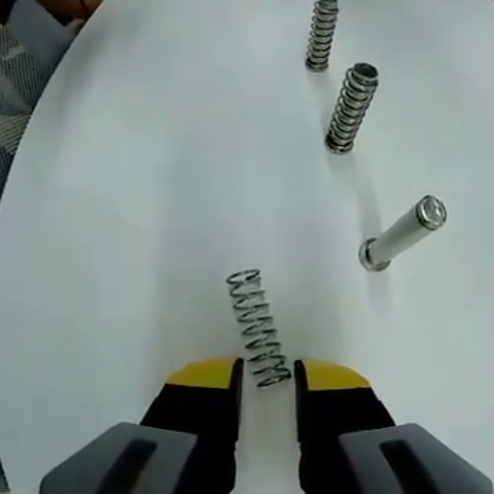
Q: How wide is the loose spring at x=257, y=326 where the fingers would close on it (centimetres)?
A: 1.6
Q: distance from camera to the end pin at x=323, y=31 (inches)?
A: 5.9
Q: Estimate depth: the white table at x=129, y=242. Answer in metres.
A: 0.142
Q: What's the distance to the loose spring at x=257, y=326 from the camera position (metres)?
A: 0.129
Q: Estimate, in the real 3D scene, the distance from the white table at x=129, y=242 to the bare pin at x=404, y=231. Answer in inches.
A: 5.1
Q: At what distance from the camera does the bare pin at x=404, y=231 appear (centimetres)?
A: 9.8
